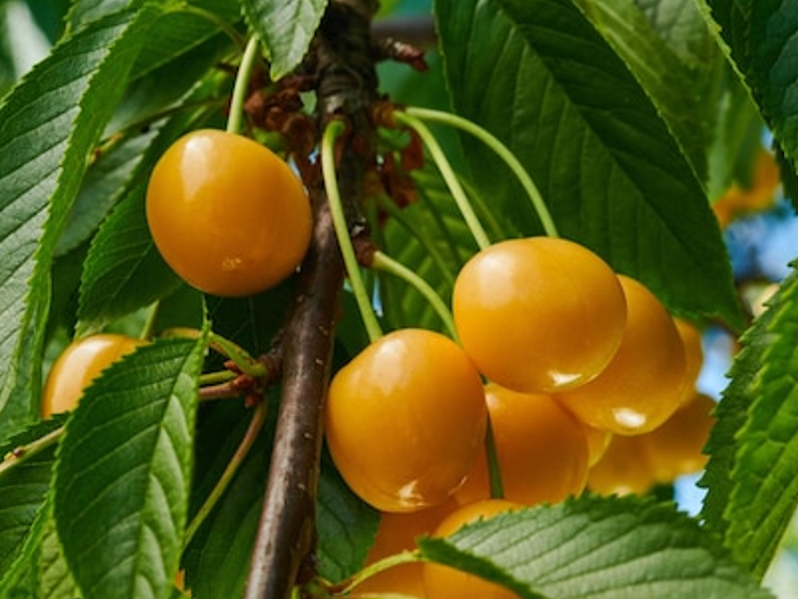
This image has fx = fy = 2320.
- the ripe cherry at (406,420) range from camera: 0.300 m
- the spot at (526,321) z distance from camera: 0.308 m
- estimated depth of the spot at (50,126): 0.318 m
- viewer distance to the spot at (110,460): 0.280 m
